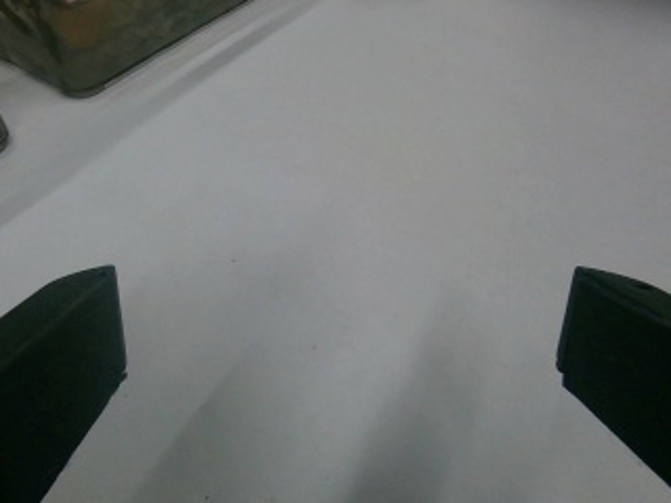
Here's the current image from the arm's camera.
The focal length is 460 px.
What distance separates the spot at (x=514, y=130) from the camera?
21.9 cm
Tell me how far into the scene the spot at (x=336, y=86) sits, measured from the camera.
22.1 cm
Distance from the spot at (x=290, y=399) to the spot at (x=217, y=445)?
2.3 cm
